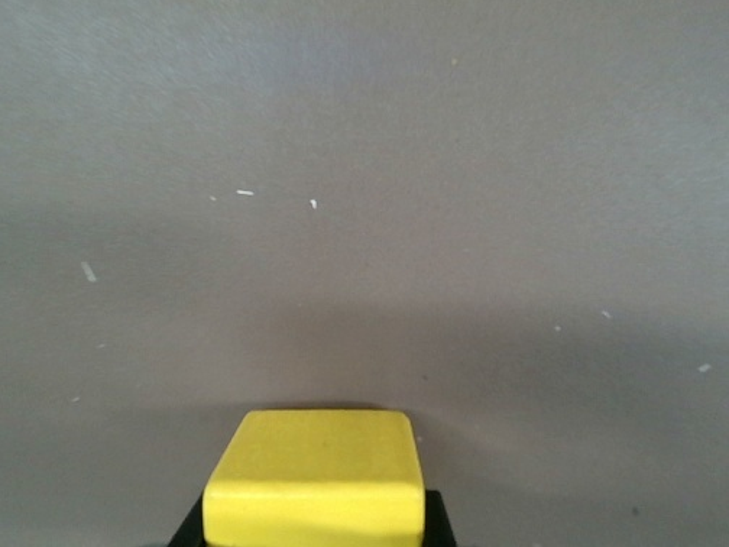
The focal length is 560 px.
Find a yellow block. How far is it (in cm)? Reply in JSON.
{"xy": [316, 492], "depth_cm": 12.5}
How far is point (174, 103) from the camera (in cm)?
15.7
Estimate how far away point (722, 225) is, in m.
0.162
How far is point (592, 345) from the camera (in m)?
0.171
